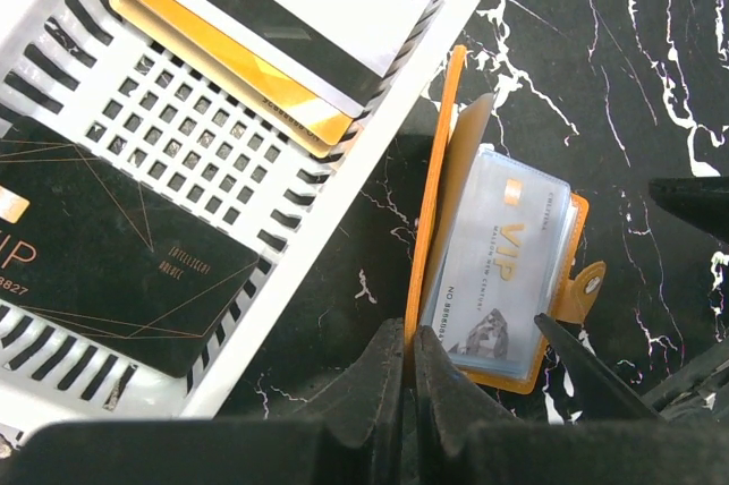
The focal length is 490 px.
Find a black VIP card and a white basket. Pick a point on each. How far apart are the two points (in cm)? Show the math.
Black VIP card: at (68, 243), depth ≈ 16.1 cm
White basket: at (32, 376), depth ≈ 15.2 cm
Difference across the image ≈ 4.3 cm
Depth difference = 16.1 - 15.2 = 0.9 cm
Straight-line distance = √(difference across the image² + depth difference²) = √(4.3² + 0.9²) = 4.4 cm
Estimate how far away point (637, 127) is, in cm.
26.4
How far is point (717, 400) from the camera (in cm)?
32.0
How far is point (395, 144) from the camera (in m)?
0.212
